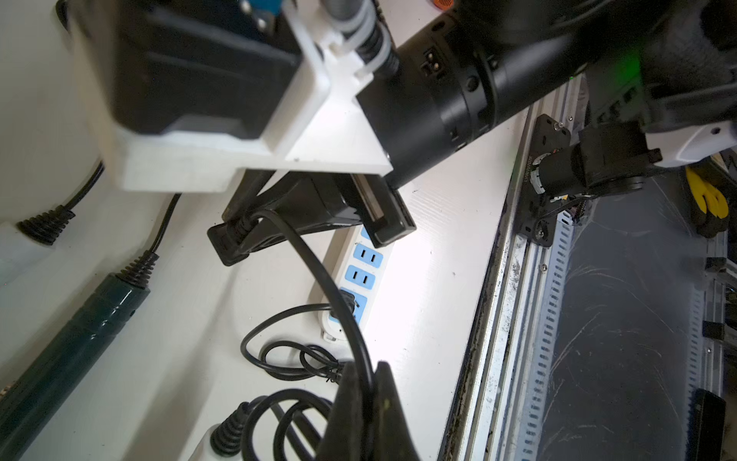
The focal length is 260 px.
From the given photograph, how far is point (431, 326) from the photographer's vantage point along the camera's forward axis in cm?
33.3

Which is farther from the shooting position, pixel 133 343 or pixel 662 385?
pixel 662 385

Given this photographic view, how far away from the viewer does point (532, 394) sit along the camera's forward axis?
0.37 m

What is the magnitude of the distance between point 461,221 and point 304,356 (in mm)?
260

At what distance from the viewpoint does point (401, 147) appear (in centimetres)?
11.7

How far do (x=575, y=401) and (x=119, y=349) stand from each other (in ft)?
1.91

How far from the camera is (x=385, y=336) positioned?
0.31m

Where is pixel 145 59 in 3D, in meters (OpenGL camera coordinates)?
(-0.039, 0.028, -0.045)

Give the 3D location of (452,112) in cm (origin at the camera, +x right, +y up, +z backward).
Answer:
(3.8, 4.9, -11.4)

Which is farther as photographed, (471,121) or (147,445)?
(147,445)

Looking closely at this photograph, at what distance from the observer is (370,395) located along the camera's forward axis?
7.7 cm

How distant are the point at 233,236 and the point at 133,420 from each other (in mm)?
213

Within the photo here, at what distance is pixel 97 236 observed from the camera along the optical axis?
0.23 meters

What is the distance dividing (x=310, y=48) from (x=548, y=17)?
9.0cm

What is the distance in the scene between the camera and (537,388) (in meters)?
0.37

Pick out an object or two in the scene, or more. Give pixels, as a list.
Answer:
- thin black cord (319,272)

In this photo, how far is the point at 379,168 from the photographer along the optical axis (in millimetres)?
113

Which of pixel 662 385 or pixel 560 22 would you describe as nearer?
pixel 560 22
